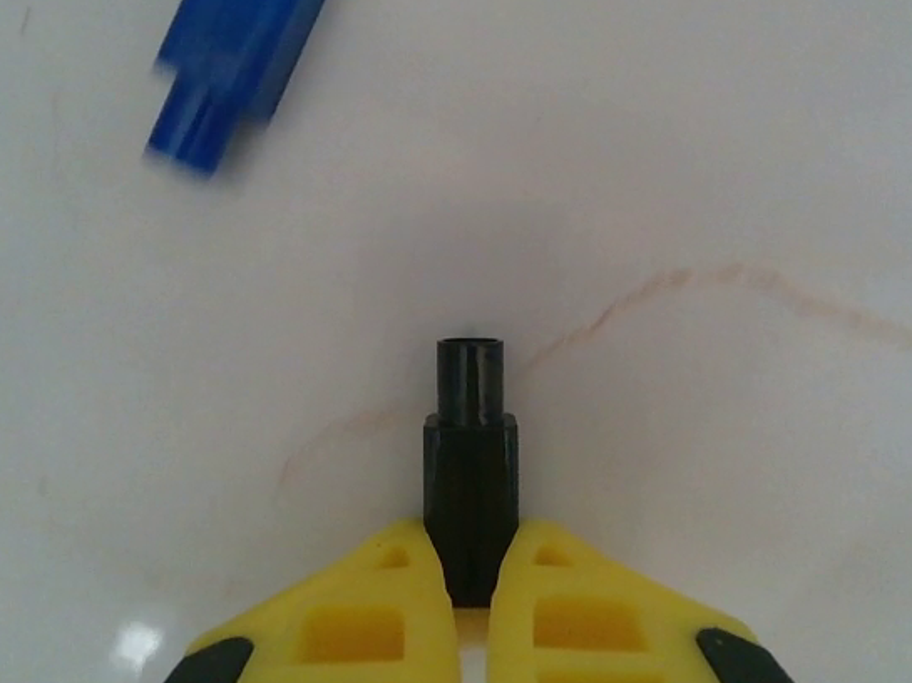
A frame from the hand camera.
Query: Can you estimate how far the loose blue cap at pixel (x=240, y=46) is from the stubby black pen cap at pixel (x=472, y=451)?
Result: 5.9 cm
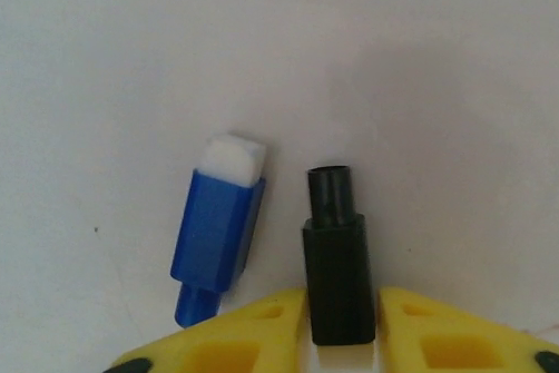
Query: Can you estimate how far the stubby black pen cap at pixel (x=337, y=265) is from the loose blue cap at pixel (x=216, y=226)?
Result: 2.5 cm
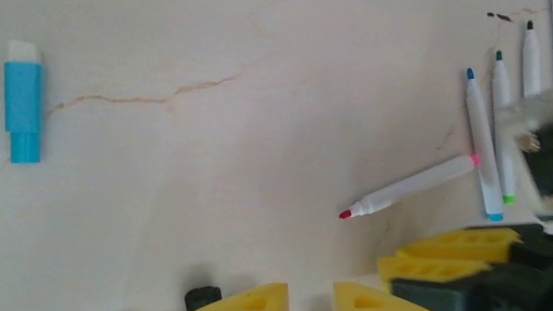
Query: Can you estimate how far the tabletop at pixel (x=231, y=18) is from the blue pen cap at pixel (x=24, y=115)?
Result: 8.8 cm
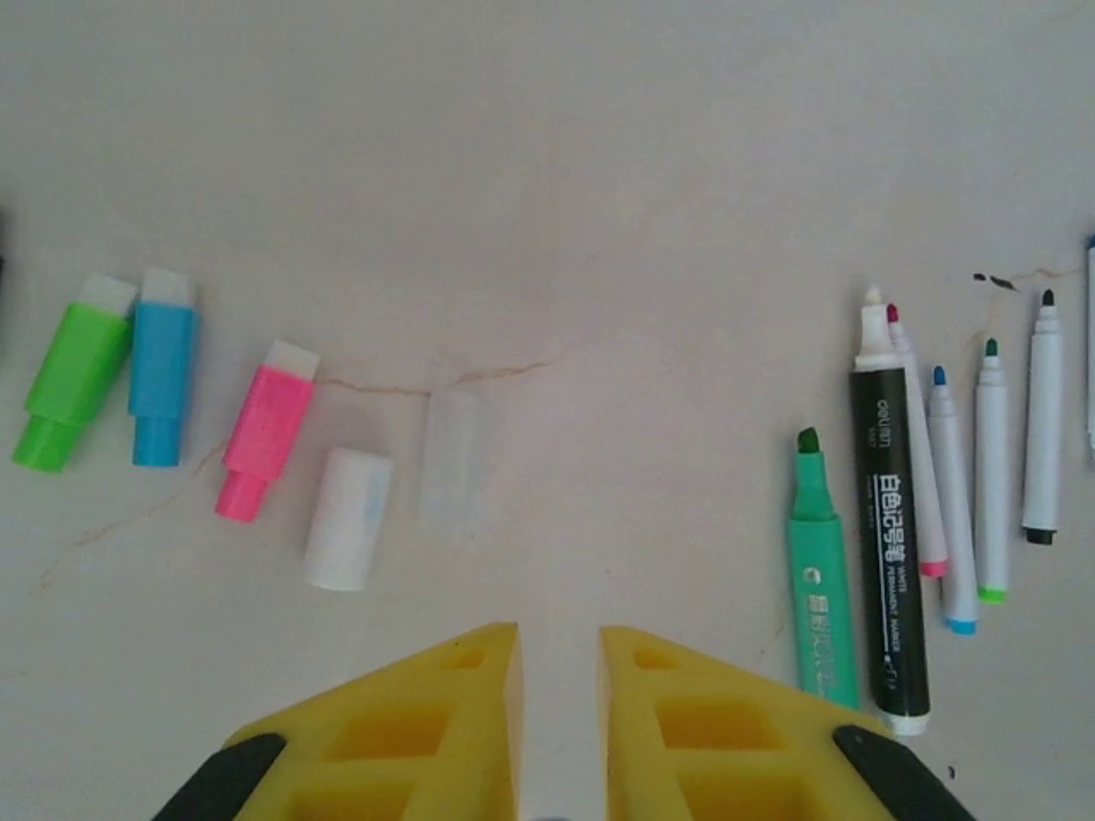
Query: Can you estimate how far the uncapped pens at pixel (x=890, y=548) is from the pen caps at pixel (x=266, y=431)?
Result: 17.8 cm
